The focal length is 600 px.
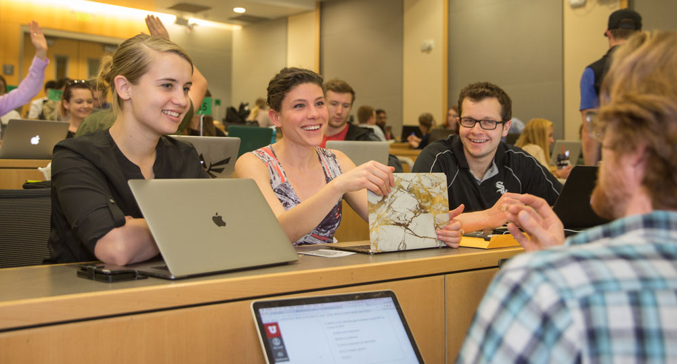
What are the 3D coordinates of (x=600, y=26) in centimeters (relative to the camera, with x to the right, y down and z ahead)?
(311, -185, 707)

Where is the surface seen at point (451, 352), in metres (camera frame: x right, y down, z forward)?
(0.25, 0.38, 1.33)

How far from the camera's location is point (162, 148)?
1674 millimetres

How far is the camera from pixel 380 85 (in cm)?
1027

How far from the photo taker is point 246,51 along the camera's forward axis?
12922mm

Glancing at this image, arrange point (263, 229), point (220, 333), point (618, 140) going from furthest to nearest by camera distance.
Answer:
point (263, 229) > point (220, 333) > point (618, 140)

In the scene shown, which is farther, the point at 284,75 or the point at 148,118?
the point at 284,75

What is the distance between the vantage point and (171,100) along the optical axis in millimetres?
1620

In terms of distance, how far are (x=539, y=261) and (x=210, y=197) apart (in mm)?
699

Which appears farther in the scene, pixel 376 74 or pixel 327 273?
pixel 376 74

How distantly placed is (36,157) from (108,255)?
325 cm

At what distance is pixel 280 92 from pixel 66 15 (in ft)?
32.8

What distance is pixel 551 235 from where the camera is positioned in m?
1.06

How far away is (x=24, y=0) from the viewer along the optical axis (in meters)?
10.2

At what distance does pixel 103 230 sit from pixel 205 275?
32 centimetres

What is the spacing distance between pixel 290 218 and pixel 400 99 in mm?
8427

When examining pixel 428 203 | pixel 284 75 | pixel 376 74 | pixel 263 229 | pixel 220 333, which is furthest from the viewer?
pixel 376 74

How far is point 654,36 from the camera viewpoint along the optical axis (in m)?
0.70

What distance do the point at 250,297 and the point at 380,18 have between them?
967cm

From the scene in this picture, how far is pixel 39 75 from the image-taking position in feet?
14.2

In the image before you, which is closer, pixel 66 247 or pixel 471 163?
pixel 66 247

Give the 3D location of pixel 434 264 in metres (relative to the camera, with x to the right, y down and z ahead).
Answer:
(0.21, 0.18, 1.27)

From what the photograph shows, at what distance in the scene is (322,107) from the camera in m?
2.22
